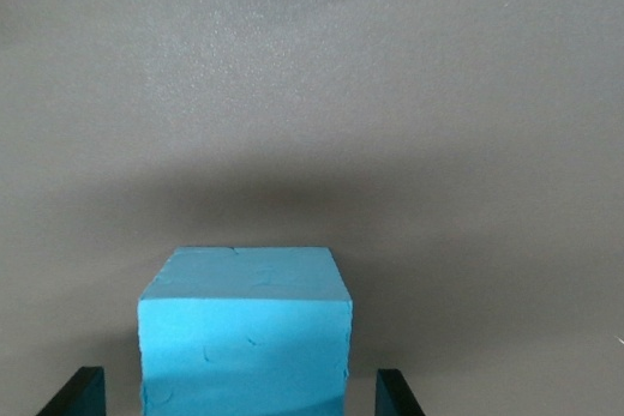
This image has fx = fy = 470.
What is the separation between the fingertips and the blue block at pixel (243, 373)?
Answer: Approx. 3.5cm.
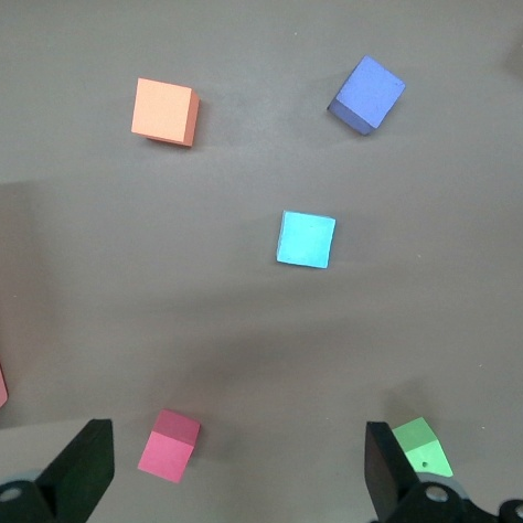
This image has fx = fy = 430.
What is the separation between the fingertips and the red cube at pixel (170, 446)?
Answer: Approx. 44.3cm.
